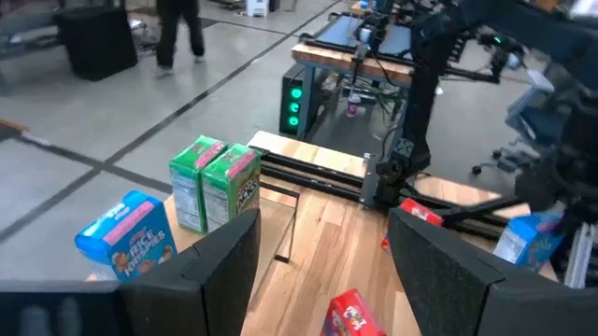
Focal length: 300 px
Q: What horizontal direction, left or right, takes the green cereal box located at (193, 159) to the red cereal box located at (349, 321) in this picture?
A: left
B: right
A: B
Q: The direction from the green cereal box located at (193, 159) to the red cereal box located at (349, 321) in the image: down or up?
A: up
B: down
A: B
